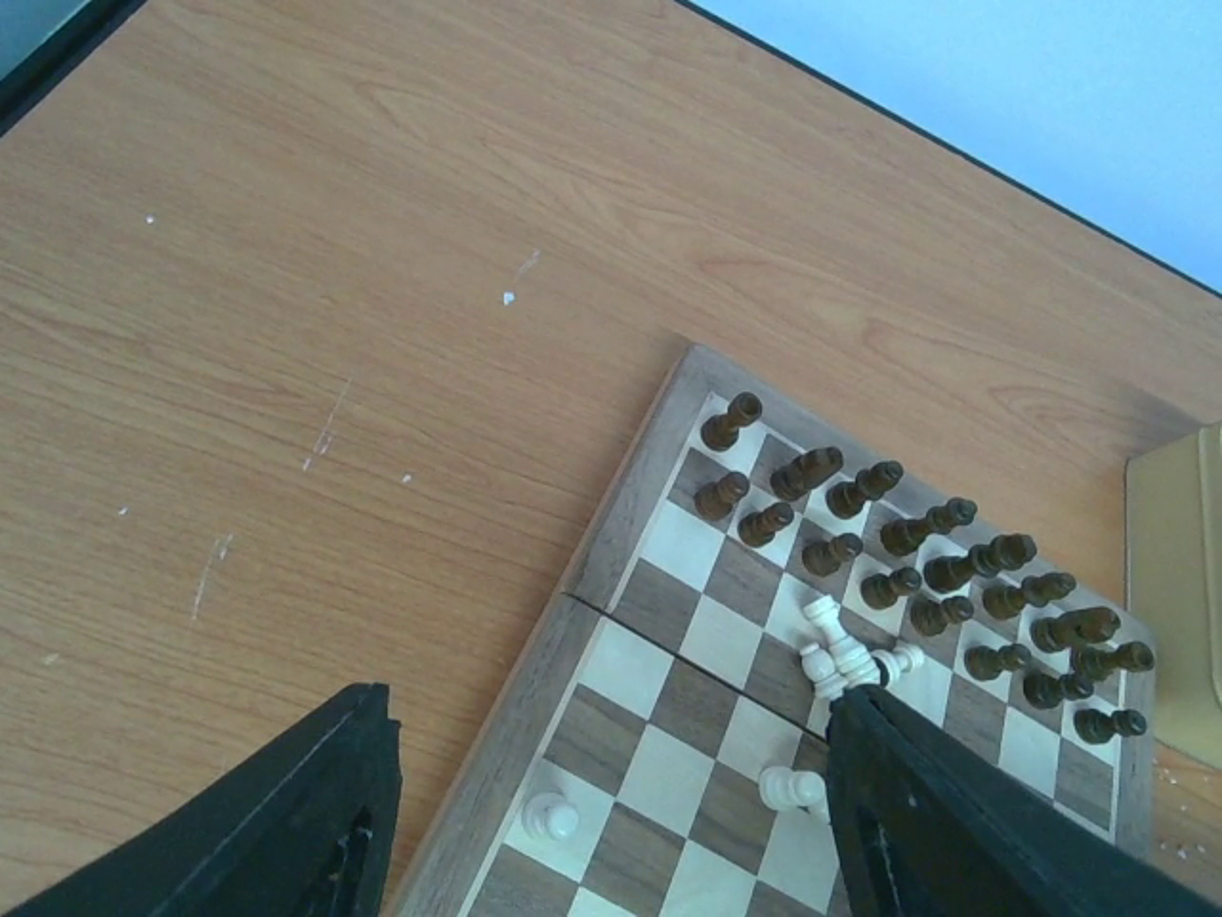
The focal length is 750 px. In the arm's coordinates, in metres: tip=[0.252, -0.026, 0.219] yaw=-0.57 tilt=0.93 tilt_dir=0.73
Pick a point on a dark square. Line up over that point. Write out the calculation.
Dark square: pixel (634, 860)
Going straight down, the gripper lands at: (428, 788)
Gap right in the picture ≈ 0.071 m
Gap up in the picture ≈ -0.023 m
Picture right, in the arm's axes = (cos(yaw), sin(yaw)) = (cos(-0.57), sin(-0.57)) = (0.842, -0.540)
Picture up, in the arm's axes = (-sin(yaw), cos(yaw)) = (0.540, 0.842)
Move = gap right * picture right + gap up * picture up = 0.071 * (0.842, -0.540) + (-0.023) * (0.540, 0.842) = (0.047, -0.058) m
Goal = tip + move = (0.252, -0.026) + (0.047, -0.058) = (0.299, -0.084) m
Distance to move = sqrt(0.047^2 + (-0.058)^2) = 0.075 m
Already lined up (within 0.02 m)? 0.075 >= 0.02, so no
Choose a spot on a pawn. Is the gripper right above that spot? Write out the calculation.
Pawn: pixel (757, 526)
Going straight down, the gripper lands at: (428, 788)
Gap right in the picture ≈ 0.123 m
Gap up in the picture ≈ 0.103 m
Picture right, in the arm's axes = (cos(yaw), sin(yaw)) = (cos(-0.57), sin(-0.57)) = (0.842, -0.540)
Picture up, in the arm's axes = (-sin(yaw), cos(yaw)) = (0.540, 0.842)
Move = gap right * picture right + gap up * picture up = 0.123 * (0.842, -0.540) + 0.103 * (0.540, 0.842) = (0.159, 0.020) m
Goal = tip + move = (0.252, -0.026) + (0.159, 0.020) = (0.411, -0.006) m
Distance to move = sqrt(0.159^2 + 0.020^2) = 0.160 m
Lined up (within 0.02 m)? 0.160 >= 0.02, so no
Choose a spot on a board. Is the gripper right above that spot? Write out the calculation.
Board: pixel (680, 692)
Going straight down, the gripper lands at: (428, 788)
Gap right in the picture ≈ 0.089 m
Gap up in the picture ≈ 0.035 m
Picture right, in the arm's axes = (cos(yaw), sin(yaw)) = (cos(-0.57), sin(-0.57)) = (0.842, -0.540)
Picture up, in the arm's axes = (-sin(yaw), cos(yaw)) = (0.540, 0.842)
Move = gap right * picture right + gap up * picture up = 0.089 * (0.842, -0.540) + 0.035 * (0.540, 0.842) = (0.094, -0.019) m
Goal = tip + move = (0.252, -0.026) + (0.094, -0.019) = (0.346, -0.045) m
Distance to move = sqrt(0.094^2 + (-0.019)^2) = 0.096 m
Lined up (within 0.02 m)? 0.096 >= 0.02, so no
